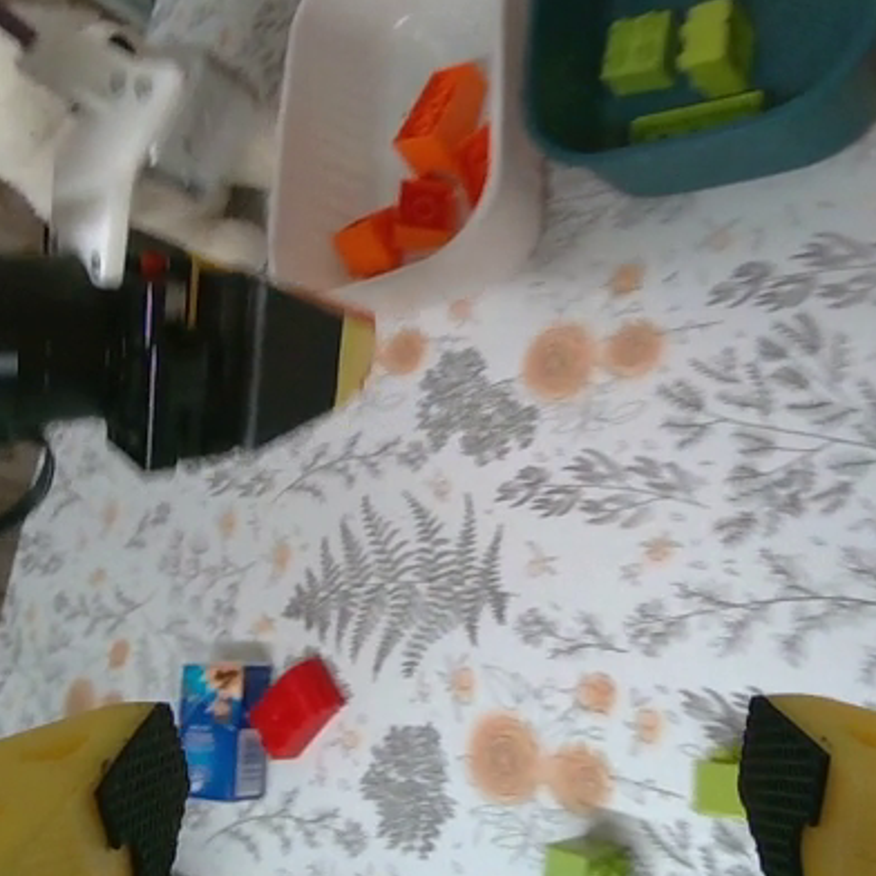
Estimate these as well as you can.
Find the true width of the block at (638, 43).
approximately 3.4 centimetres
